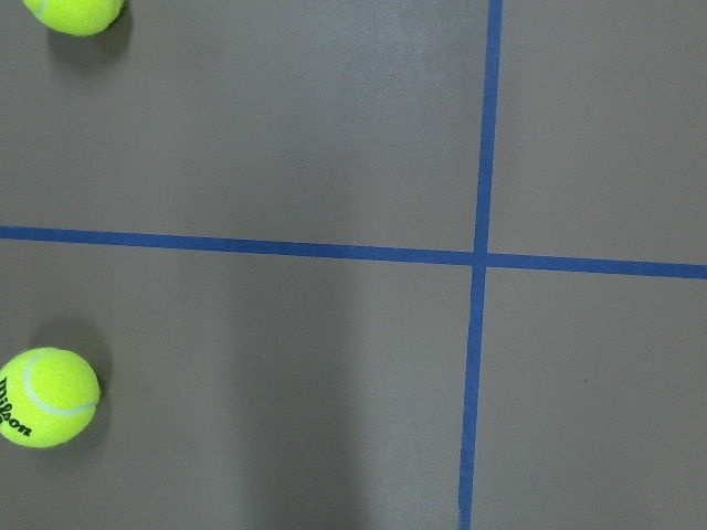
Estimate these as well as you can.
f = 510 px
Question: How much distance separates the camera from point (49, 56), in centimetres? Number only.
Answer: 40.0

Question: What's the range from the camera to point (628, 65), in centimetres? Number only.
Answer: 37.2

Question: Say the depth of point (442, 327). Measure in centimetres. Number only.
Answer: 38.1

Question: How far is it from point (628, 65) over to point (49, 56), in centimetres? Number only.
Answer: 44.3

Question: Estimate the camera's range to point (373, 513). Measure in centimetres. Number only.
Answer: 38.4

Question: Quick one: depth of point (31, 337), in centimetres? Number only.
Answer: 40.1

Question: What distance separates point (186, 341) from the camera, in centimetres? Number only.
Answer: 39.3

